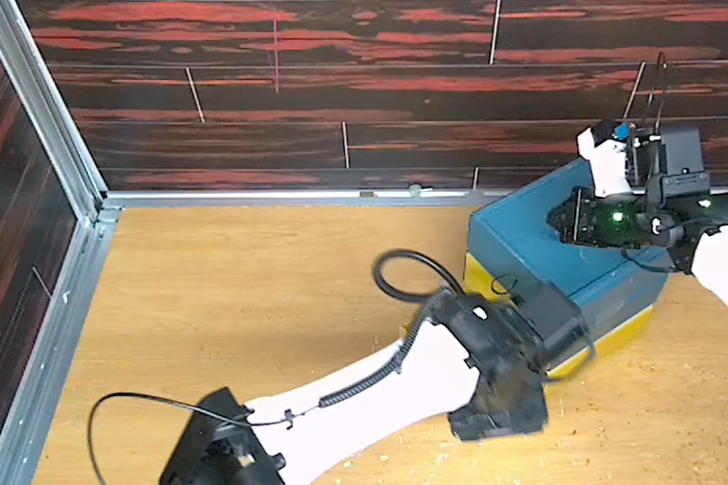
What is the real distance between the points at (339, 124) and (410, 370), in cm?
68.0
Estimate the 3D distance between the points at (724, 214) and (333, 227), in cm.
69.0
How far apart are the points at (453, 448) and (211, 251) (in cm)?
52.5
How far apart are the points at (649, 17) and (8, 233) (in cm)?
96.7
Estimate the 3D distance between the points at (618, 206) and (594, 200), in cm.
3.6
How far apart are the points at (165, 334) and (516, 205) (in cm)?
55.4
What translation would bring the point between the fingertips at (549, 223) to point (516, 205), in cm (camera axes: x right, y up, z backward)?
-4.1, 2.5, -1.5
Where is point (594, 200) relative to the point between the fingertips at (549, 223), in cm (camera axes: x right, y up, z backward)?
2.8, 2.0, 10.1
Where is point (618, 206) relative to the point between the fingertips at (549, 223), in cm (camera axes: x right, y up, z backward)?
4.8, 1.0, 12.9
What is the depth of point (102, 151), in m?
1.196
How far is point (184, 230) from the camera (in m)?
1.206
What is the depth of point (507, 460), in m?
0.930
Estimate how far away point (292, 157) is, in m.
1.196
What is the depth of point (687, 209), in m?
0.655
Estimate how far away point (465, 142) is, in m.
1.179
